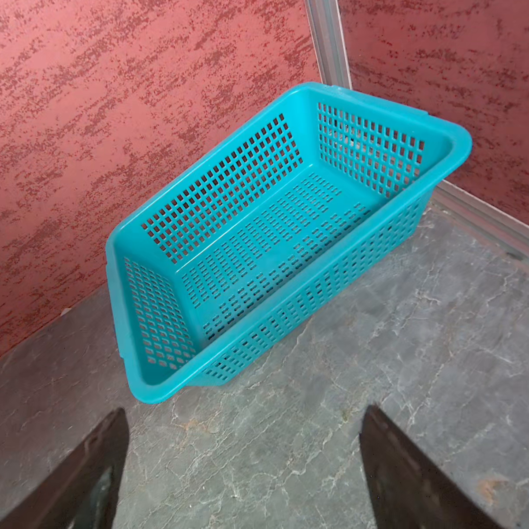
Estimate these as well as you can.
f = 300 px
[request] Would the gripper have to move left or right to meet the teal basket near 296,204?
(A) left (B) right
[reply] B
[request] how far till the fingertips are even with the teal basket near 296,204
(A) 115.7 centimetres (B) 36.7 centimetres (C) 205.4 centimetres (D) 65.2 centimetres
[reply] B
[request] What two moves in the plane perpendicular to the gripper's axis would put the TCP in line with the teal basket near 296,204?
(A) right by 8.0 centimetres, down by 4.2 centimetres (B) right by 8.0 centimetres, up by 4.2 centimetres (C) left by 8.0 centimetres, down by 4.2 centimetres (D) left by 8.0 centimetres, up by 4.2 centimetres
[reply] A
